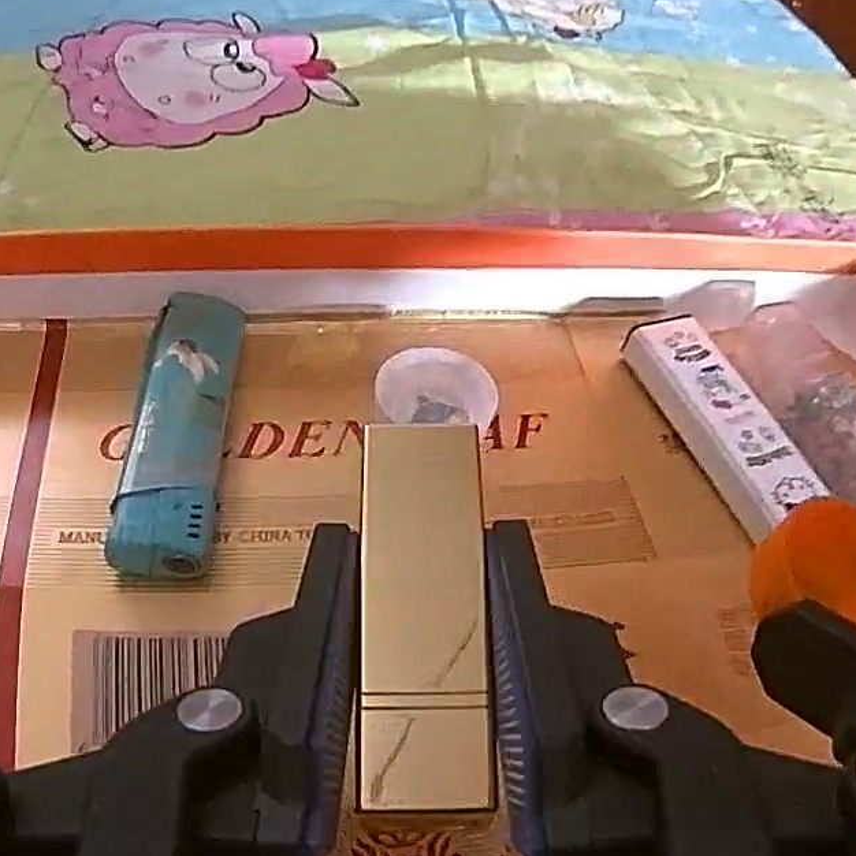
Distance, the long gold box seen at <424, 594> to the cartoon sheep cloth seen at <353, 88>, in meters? 0.256
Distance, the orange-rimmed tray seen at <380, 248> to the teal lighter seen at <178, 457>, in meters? 0.079
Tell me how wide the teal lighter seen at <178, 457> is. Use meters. 0.022
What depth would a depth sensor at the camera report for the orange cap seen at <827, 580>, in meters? 0.130
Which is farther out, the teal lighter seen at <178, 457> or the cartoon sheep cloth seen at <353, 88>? cartoon sheep cloth
